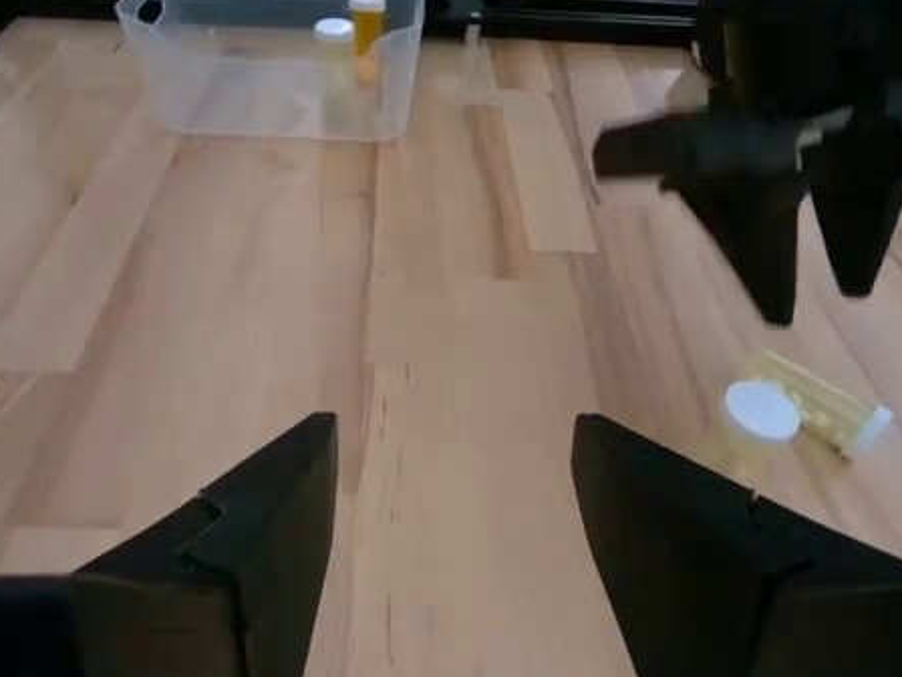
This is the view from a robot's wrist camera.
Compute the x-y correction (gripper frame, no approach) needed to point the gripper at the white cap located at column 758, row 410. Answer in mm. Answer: Move the gripper 118 mm right and 55 mm down.
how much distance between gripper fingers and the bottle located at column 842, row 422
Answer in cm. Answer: I estimate 28.1 cm.
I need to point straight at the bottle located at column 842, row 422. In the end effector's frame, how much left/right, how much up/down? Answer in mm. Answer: The sideways and vertical offset from the gripper's axis to the bottle located at column 842, row 422 is 198 mm right and 94 mm down.
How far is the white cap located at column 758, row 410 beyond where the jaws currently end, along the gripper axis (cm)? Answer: Still 11.3 cm.
